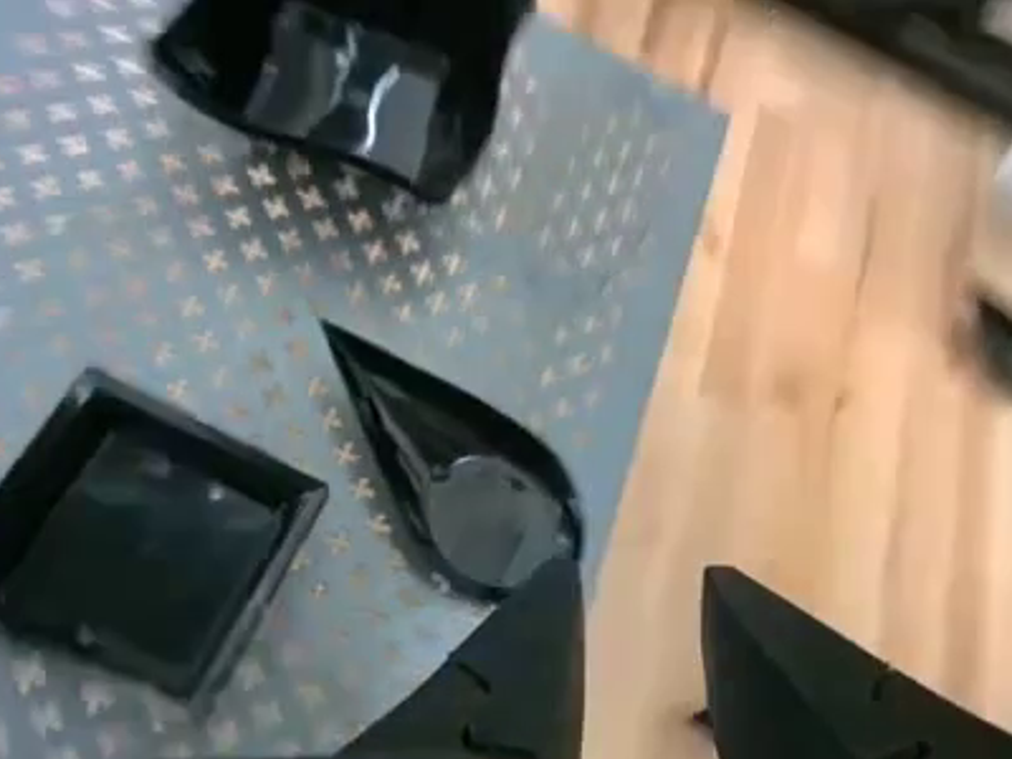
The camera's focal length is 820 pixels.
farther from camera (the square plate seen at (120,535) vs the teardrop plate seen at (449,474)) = The teardrop plate
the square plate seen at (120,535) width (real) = 2.5 inches
